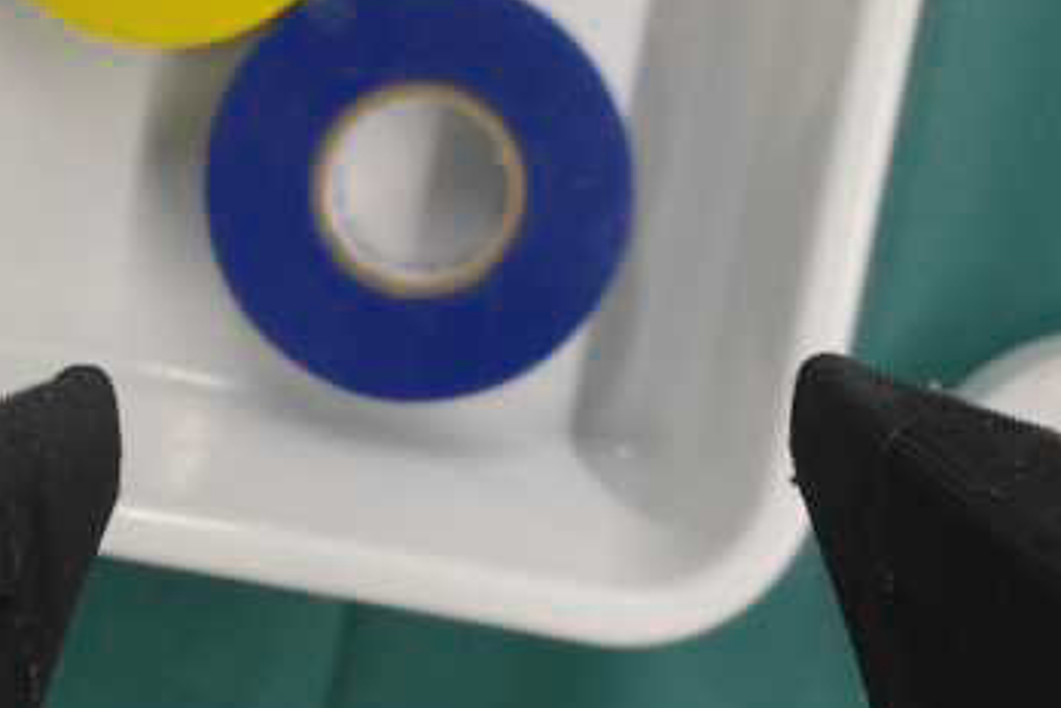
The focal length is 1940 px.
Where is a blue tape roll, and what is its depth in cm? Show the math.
Pixel: (397, 32)
Opposite edges: (208, 186), (629, 186)
Apparent size = 629 - 208 = 421 px
Actual size ~ 7.2 cm
Depth = focal length * actual size / apparent size = 1940 * 7.2 / 421 = 33.2 cm
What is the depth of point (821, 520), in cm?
15.8
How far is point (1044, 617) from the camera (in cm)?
10.9
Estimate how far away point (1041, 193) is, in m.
0.346
